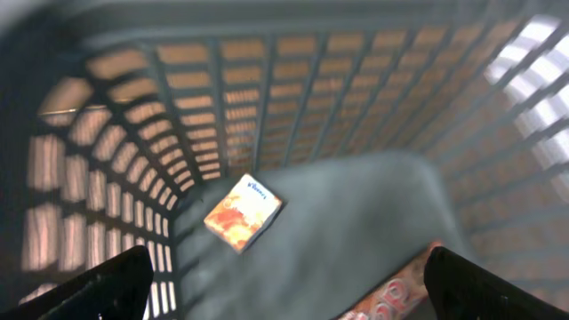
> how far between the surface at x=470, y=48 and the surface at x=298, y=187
~23 cm.
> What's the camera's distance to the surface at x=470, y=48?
~25 cm.
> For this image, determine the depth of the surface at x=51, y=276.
~14 cm.
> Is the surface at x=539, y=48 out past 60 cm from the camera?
Nope.
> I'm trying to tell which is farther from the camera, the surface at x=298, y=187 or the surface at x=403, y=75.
The surface at x=298, y=187.
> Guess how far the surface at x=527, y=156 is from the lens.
~29 cm.
